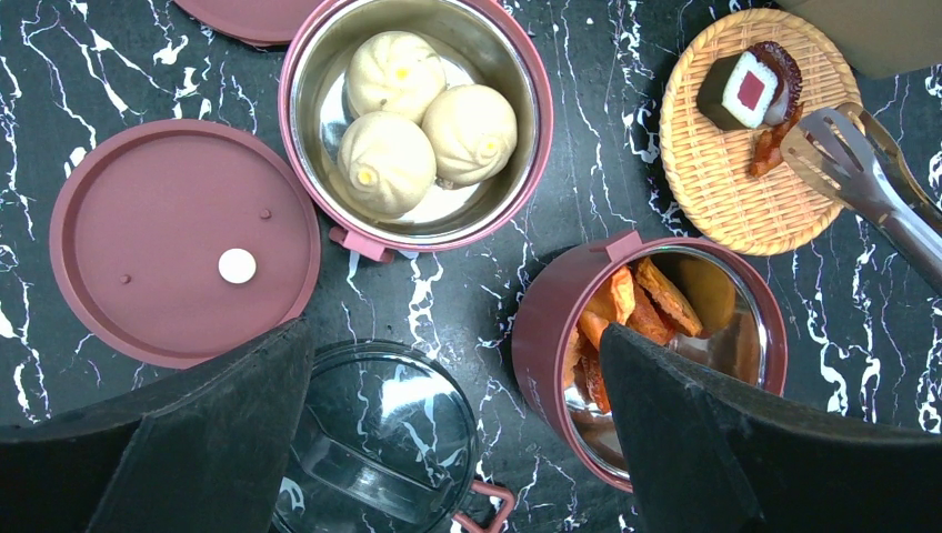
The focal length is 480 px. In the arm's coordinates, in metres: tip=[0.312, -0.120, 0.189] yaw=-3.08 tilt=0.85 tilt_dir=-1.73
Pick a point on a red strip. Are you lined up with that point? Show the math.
Red strip: pixel (767, 156)
Going straight down, the gripper lands at: (393, 284)
Error right in the image ≈ 0.271 m
Error up in the image ≈ 0.092 m
Image right, in the arm's axes = (cos(yaw), sin(yaw)) = (cos(-3.08), sin(-3.08)) = (-0.998, -0.062)
Image up, in the arm's axes = (-sin(yaw), cos(yaw)) = (0.062, -0.998)
Move = error right × image right + error up × image up = 0.271 × (-0.998, -0.062) + 0.092 × (0.062, -0.998) = (-0.265, -0.109) m
Target = tip + move = (0.312, -0.120) + (-0.265, -0.109) = (0.047, -0.229) m
Length of the move = √((-0.265)² + (-0.109)²) = 0.287 m
Lined up (within 0.02 m)? 0.287 ≥ 0.02, so no
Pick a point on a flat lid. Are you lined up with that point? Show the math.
Flat lid: pixel (167, 222)
Going straight down, the gripper lands at: (393, 284)
Error right in the image ≈ -0.134 m
Error up in the image ≈ 0.038 m
Image right, in the arm's axes = (cos(yaw), sin(yaw)) = (cos(-3.08), sin(-3.08)) = (-0.998, -0.062)
Image up, in the arm's axes = (-sin(yaw), cos(yaw)) = (0.062, -0.998)
Move = error right × image right + error up × image up = -0.134 × (-0.998, -0.062) + 0.038 × (0.062, -0.998) = (0.136, -0.030) m
Target = tip + move = (0.312, -0.120) + (0.136, -0.030) = (0.448, -0.150) m
Length of the move = √(0.136² + (-0.030)²) = 0.139 m
Lined up (within 0.02 m)? 0.139 ≥ 0.02, so no
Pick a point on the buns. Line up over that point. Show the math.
Buns: pixel (383, 161)
Going straight down, the gripper lands at: (393, 284)
Error right in the image ≈ -0.011 m
Error up in the image ≈ 0.070 m
Image right, in the arm's axes = (cos(yaw), sin(yaw)) = (cos(-3.08), sin(-3.08)) = (-0.998, -0.062)
Image up, in the arm's axes = (-sin(yaw), cos(yaw)) = (0.062, -0.998)
Move = error right × image right + error up × image up = -0.011 × (-0.998, -0.062) + 0.070 × (0.062, -0.998) = (0.015, -0.069) m
Target = tip + move = (0.312, -0.120) + (0.015, -0.069) = (0.327, -0.189) m
Length of the move = √(0.015² + (-0.069)²) = 0.071 m
Lined up before moving (within 0.02 m)? 0.071 ≥ 0.02, so no
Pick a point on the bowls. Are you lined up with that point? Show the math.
Bowls: pixel (547, 333)
Going straight down, the gripper lands at: (393, 284)
Error right in the image ≈ 0.079 m
Error up in the image ≈ -0.024 m
Image right, in the arm's axes = (cos(yaw), sin(yaw)) = (cos(-3.08), sin(-3.08)) = (-0.998, -0.062)
Image up, in the arm's axes = (-sin(yaw), cos(yaw)) = (0.062, -0.998)
Move = error right × image right + error up × image up = 0.079 × (-0.998, -0.062) + (-0.024) × (0.062, -0.998) = (-0.080, 0.019) m
Target = tip + move = (0.312, -0.120) + (-0.080, 0.019) = (0.232, -0.101) m
Length of the move = √((-0.080)² + 0.019²) = 0.082 m
Lined up (within 0.02 m)? 0.082 ≥ 0.02, so no
